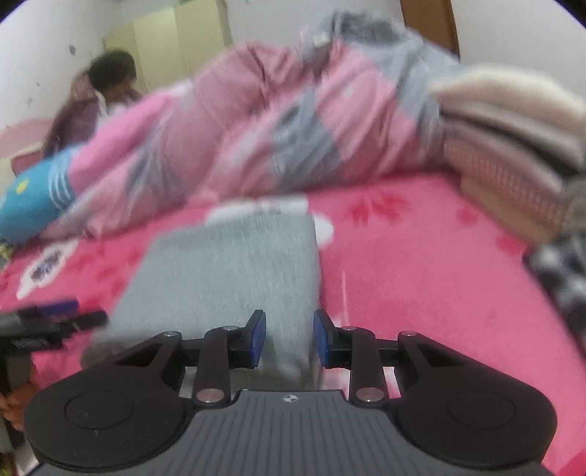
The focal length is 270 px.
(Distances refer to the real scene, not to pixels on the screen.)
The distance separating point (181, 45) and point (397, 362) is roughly two hundred forty-four centimetres.
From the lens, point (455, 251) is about thirty-one centimetres away.
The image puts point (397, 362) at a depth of eight centimetres.
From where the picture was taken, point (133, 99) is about ninety-seven centimetres away.
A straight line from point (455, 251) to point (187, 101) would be fifty-seven centimetres long.
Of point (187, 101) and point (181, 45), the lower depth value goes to point (187, 101).
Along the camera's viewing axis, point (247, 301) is twenty-three centimetres out.
